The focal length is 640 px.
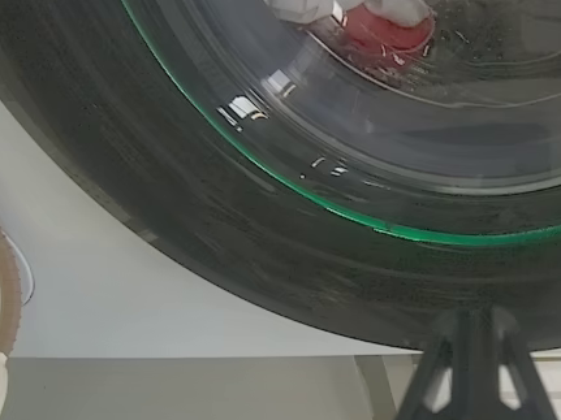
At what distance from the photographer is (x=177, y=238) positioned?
1.255ft

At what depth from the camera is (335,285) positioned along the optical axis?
376 millimetres

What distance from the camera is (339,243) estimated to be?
0.37 meters

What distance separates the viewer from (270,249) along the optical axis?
0.38 metres

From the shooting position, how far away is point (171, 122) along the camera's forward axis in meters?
0.36

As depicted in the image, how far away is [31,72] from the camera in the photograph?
0.35 metres

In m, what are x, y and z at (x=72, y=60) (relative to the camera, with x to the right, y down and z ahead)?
(-0.097, -0.072, 0.342)

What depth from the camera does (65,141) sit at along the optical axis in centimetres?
36.3

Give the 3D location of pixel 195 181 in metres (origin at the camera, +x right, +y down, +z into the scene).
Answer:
(-0.044, -0.015, 0.370)

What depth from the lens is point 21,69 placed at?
346 millimetres

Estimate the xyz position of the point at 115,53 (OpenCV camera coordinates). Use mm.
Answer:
(-78, -76, 343)

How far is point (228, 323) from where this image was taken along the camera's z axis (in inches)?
18.39

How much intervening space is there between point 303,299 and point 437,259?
84 mm
